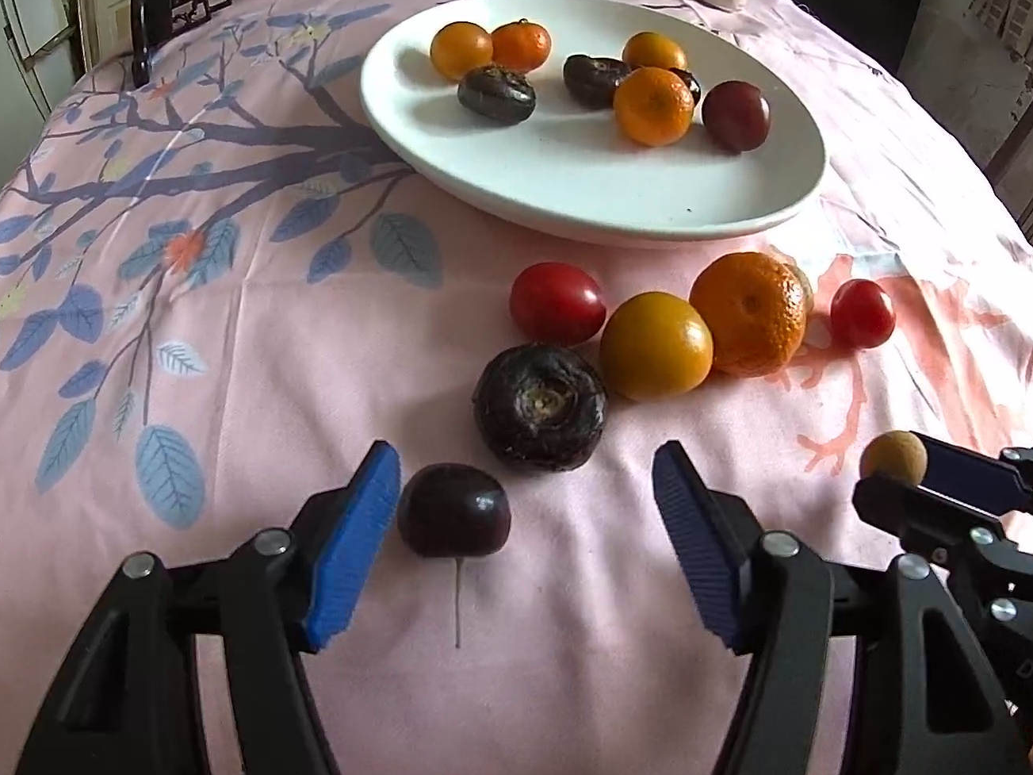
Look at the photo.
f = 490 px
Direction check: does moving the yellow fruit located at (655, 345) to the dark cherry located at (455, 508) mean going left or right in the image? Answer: left
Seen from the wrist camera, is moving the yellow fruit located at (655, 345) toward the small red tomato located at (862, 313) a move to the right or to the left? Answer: right
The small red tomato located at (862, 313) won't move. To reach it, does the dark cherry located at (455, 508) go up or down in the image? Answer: up
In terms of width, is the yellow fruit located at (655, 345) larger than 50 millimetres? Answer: no
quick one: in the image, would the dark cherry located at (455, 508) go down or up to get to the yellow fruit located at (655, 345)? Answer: up
